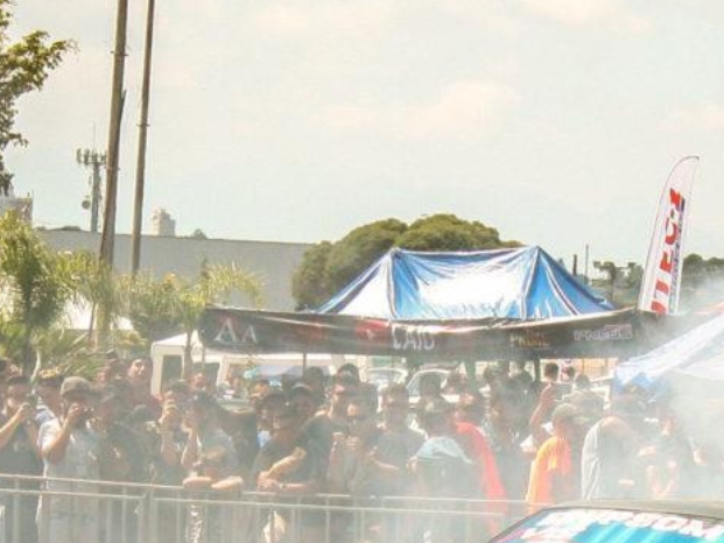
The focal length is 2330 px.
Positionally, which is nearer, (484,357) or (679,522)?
(679,522)

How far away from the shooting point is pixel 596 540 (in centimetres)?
1103

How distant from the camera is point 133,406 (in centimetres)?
1696

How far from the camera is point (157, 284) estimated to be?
54841 mm

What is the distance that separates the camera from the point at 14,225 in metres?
41.1

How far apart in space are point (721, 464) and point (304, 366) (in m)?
12.0

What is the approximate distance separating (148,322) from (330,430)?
38129 mm

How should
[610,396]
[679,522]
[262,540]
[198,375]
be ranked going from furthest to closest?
[198,375], [610,396], [262,540], [679,522]

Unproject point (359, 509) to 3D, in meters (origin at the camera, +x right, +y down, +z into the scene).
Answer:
(-0.01, 1.44, 14.02)

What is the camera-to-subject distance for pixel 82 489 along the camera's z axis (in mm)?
14822

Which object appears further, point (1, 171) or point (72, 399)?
point (1, 171)

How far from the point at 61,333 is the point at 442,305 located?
45.1 ft

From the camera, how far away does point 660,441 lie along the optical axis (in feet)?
54.6

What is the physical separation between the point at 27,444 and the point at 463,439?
3203mm

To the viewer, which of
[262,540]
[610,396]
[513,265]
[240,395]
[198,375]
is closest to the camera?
[262,540]

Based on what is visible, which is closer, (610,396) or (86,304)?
(610,396)

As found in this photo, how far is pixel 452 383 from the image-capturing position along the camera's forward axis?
20305 millimetres

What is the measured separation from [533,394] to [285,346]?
321 cm

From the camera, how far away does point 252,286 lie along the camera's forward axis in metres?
56.3

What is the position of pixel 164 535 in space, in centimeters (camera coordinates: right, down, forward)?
(-121, 162, 1427)

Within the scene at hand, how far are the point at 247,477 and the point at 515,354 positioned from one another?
6266mm

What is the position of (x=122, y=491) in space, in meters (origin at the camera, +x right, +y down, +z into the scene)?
(-1.50, 1.38, 14.54)

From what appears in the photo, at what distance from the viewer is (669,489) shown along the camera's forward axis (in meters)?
16.2
